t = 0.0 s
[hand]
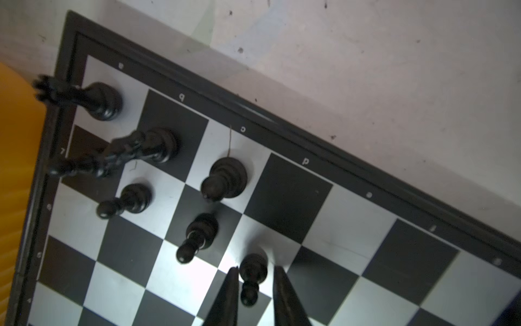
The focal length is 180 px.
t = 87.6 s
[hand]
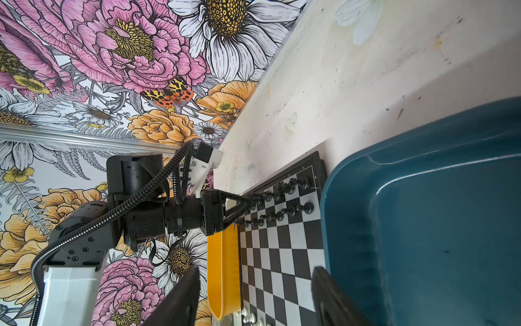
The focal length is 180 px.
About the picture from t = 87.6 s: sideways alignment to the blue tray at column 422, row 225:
right 150 millimetres
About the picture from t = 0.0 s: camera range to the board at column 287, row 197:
97 millimetres
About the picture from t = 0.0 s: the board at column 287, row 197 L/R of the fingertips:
right
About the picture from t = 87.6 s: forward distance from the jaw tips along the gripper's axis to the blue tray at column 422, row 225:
61 millimetres
